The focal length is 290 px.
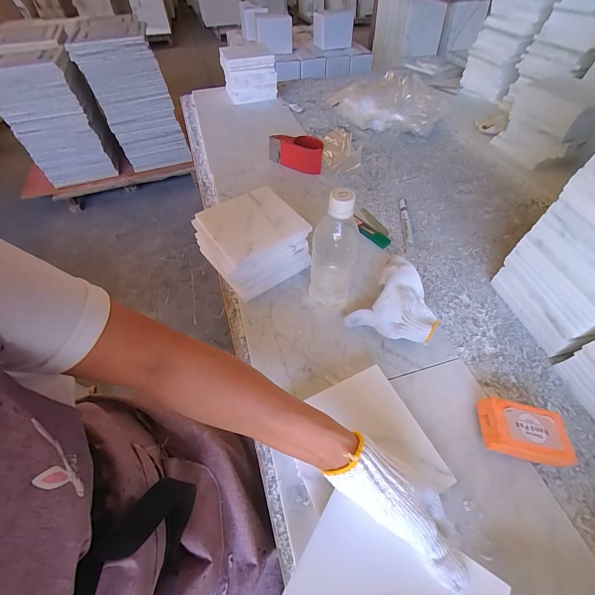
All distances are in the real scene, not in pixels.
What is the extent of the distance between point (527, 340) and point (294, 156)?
63.0 centimetres

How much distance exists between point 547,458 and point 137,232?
2.12 m

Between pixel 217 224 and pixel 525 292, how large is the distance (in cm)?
52.7

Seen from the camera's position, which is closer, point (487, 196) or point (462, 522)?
point (462, 522)

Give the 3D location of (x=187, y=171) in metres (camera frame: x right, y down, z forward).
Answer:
(-0.793, -0.907, 2.063)

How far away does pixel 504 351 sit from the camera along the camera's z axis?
1.474ft

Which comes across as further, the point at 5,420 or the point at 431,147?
the point at 431,147

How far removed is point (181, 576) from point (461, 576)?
0.31 m

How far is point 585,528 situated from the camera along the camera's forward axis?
1.058 feet

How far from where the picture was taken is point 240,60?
0.85 m

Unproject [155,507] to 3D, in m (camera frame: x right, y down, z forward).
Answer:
(-0.147, 0.217, 0.296)

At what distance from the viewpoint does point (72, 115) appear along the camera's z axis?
155.3 cm

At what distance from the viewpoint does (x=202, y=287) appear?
5.078ft

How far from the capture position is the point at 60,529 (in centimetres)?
19.1

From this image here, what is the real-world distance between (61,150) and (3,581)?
215.8 centimetres

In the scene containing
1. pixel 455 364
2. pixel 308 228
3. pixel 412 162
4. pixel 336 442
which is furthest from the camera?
pixel 412 162

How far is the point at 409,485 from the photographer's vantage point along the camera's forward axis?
0.24 m

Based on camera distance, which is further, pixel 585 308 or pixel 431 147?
pixel 431 147

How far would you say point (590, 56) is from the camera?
2.396ft

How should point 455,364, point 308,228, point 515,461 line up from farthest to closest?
point 308,228
point 455,364
point 515,461

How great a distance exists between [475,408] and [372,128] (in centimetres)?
81.1

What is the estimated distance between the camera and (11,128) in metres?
1.48

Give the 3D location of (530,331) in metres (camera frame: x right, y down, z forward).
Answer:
(0.386, 0.056, 0.473)
